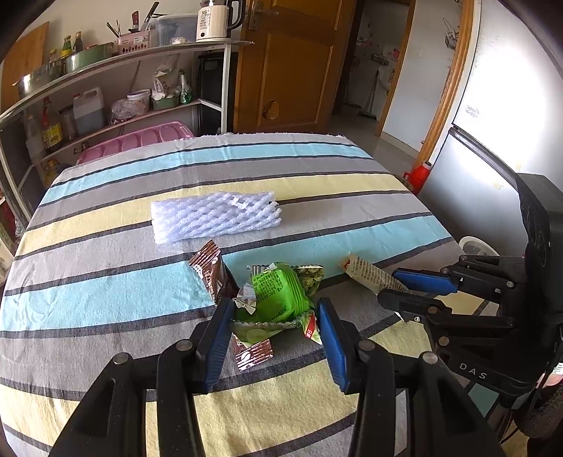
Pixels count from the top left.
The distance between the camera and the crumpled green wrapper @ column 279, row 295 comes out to 0.123 m.
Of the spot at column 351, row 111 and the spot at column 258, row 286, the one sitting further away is the spot at column 351, row 111.
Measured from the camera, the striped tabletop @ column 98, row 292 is 0.129 m away.
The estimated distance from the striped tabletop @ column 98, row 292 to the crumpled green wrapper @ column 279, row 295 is 0.147 m.
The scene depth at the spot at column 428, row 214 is 0.278 m.
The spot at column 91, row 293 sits 0.125 m from the camera.
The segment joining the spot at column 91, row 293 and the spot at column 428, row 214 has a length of 0.412 m.
